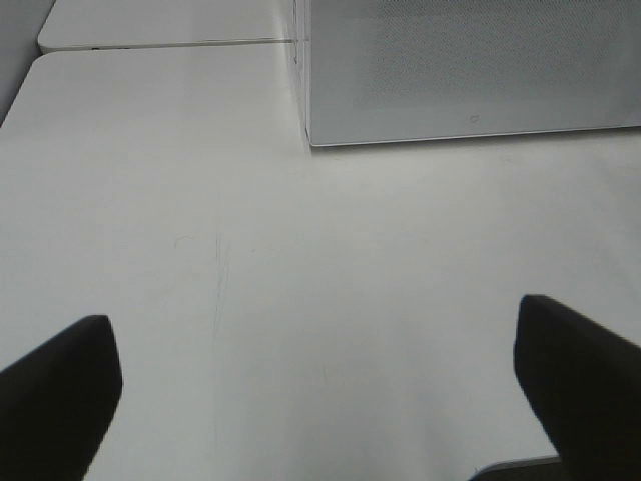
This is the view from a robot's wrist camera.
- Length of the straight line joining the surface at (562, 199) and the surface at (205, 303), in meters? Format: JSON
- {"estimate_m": 0.367}
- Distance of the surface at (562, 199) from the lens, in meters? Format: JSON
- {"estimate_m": 0.508}
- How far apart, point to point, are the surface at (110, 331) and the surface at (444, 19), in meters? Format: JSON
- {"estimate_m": 0.414}
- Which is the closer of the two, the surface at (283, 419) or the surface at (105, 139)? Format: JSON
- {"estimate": "surface at (283, 419)"}
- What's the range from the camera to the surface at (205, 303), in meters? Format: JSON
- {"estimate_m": 0.423}
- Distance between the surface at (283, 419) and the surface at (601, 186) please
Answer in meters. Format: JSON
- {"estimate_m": 0.401}
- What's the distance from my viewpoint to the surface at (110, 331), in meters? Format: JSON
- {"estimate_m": 0.116}
